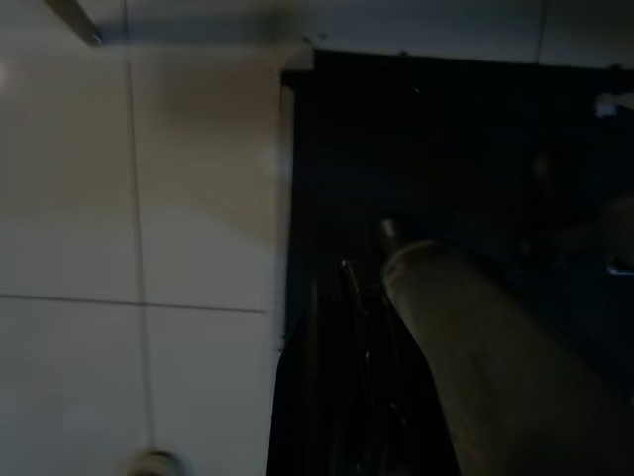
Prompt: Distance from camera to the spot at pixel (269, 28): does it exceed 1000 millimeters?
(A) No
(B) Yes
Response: (A)

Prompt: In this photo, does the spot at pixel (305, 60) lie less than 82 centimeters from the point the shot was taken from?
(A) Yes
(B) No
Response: (A)

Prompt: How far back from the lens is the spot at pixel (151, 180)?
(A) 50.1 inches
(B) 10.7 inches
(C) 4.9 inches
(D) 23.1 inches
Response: (D)

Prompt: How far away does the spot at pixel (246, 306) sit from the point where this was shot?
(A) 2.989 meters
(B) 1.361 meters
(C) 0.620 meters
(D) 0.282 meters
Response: (C)

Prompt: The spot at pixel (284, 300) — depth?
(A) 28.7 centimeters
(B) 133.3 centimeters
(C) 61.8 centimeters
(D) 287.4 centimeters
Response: (C)

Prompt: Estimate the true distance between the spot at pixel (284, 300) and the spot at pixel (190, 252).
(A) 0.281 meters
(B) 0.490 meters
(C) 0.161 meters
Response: (C)

